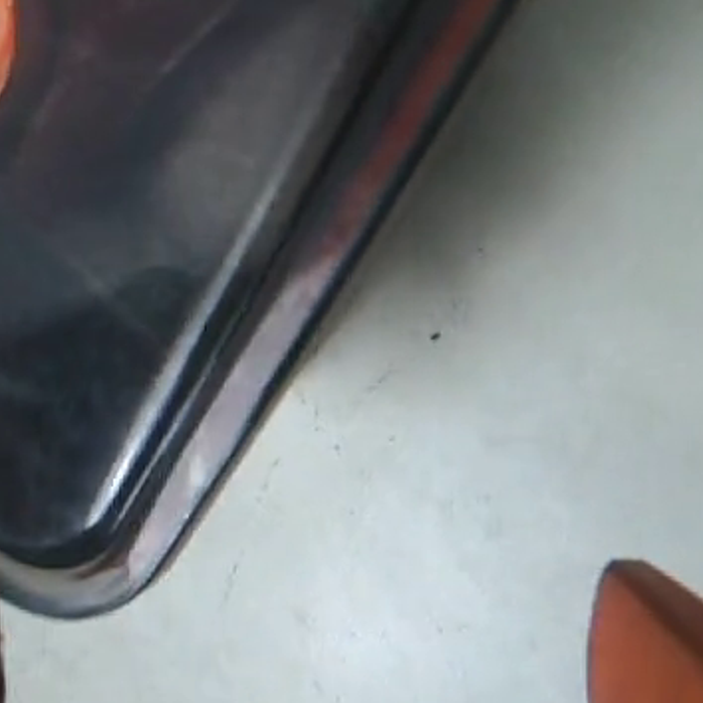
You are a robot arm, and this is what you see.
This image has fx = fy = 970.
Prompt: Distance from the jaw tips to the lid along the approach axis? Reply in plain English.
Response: In the gripper's forward direction, the gap from the tips to the lid measures 6.1 cm.

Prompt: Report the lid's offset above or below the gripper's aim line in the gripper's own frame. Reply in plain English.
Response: In the end effector frame, the vertical misalignment between the approach axis and the lid is 4.5 cm up.

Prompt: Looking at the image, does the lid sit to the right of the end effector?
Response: no

